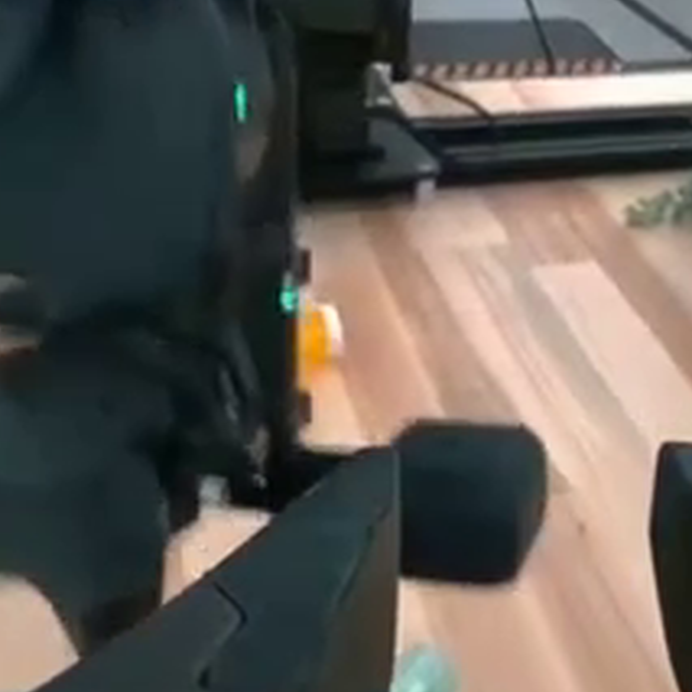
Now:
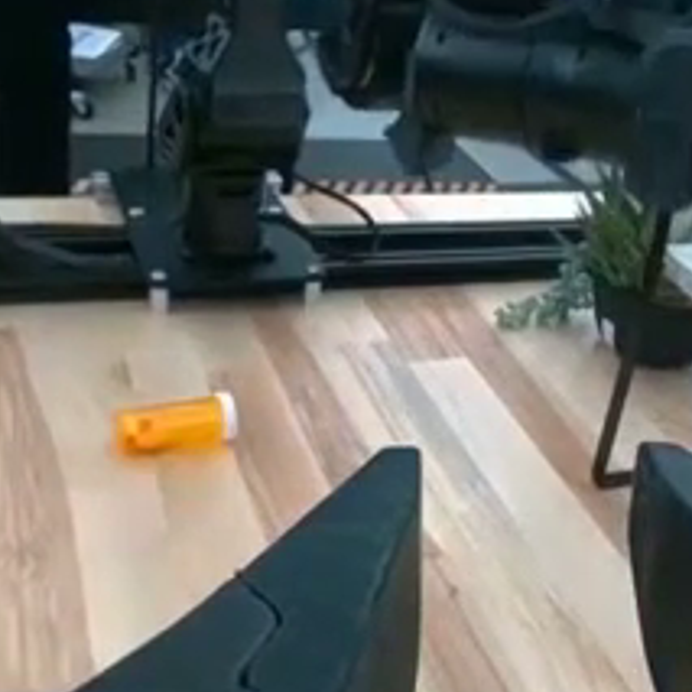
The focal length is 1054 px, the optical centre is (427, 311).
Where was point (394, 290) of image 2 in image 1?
[515, 187]
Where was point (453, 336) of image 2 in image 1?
[579, 237]
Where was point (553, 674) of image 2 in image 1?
hidden
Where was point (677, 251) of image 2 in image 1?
out of view
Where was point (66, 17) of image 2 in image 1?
out of view
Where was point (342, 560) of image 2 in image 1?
on the gripper
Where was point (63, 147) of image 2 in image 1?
hidden
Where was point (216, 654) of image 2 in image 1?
on the gripper
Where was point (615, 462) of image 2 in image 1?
out of view
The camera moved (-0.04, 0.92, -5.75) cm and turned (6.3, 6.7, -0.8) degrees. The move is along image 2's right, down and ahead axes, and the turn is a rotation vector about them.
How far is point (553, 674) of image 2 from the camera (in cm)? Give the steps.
Match in image 1: hidden, so can't triangulate
Estimated depth ≈ 46.6 cm
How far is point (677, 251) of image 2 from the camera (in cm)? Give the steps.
Match in image 1: out of view, so can't triangulate
Estimated depth ≈ 53.3 cm
